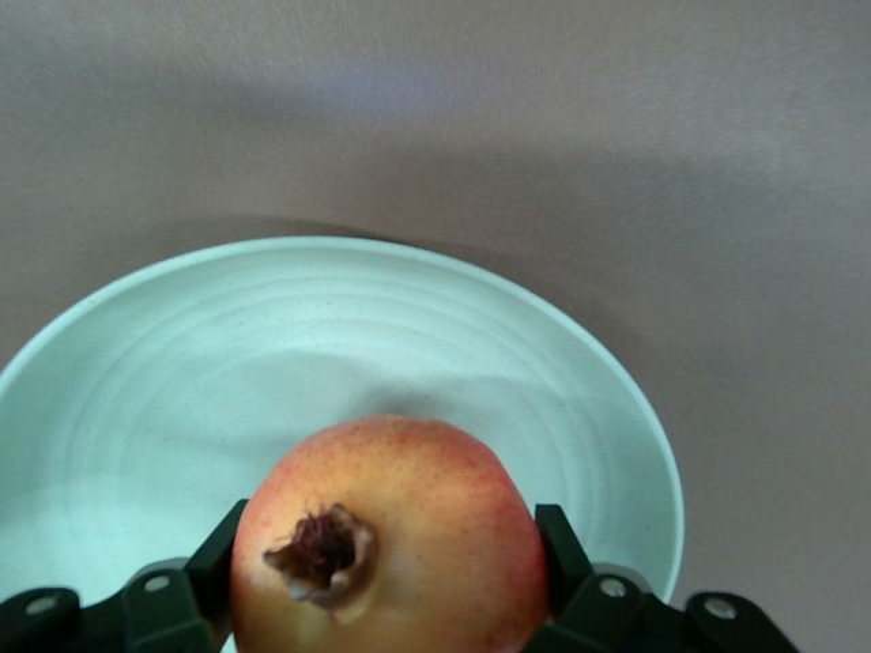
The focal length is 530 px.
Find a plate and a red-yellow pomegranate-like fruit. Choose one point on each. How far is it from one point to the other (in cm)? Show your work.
Plate: at (155, 402), depth: about 16.6 cm
Red-yellow pomegranate-like fruit: at (388, 538), depth: about 10.4 cm
Offset in the image plane: about 8.2 cm
Depth offset = 16.6 - 10.4 = 6.2 cm
Total distance = sqrt(offset in the image plane^2 + depth offset^2) = sqrt(8.2^2 + 6.2^2) = 10.3 cm
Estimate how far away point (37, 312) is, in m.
0.163
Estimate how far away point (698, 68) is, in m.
0.145
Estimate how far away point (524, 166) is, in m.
0.153
